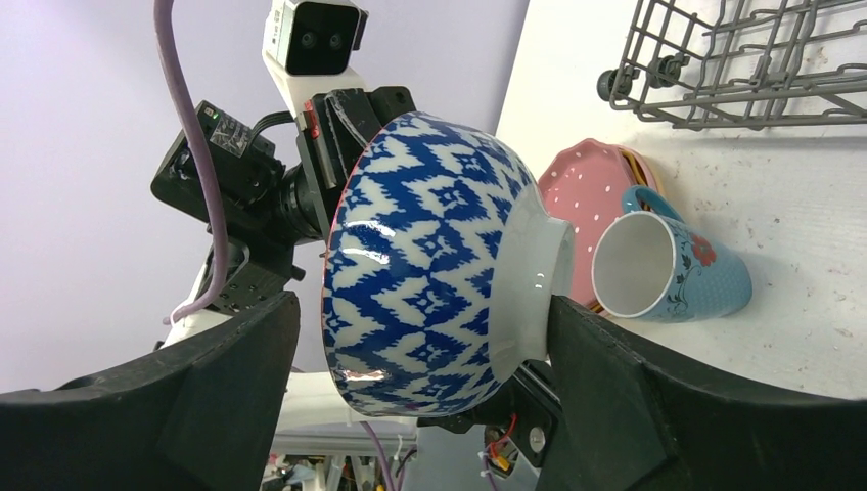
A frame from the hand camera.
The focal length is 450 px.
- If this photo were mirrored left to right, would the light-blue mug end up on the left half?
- Yes.
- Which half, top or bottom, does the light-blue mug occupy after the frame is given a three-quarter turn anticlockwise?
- Bottom.
